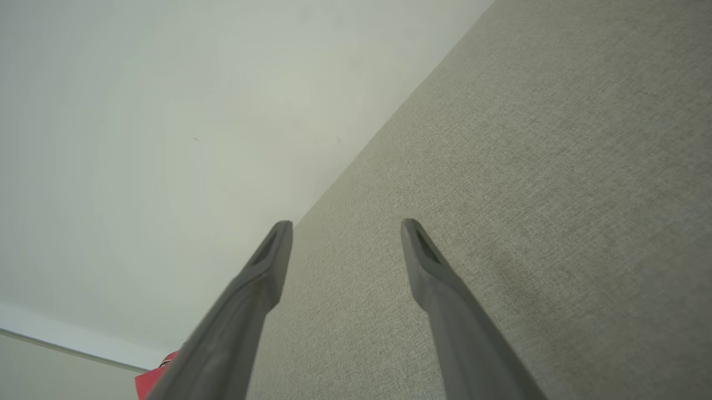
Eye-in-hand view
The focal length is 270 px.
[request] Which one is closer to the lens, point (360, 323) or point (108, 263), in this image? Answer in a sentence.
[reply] Point (360, 323) is nearer the lens.
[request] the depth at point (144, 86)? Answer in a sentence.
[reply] It's 0.518 m away.
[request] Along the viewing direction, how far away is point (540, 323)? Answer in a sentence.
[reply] Point (540, 323) sits about 0.132 m away.
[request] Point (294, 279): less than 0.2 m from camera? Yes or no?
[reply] no
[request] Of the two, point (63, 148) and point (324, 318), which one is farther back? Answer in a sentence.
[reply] Point (63, 148) is farther.
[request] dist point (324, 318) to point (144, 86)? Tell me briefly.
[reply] Straight line: 0.586 m.
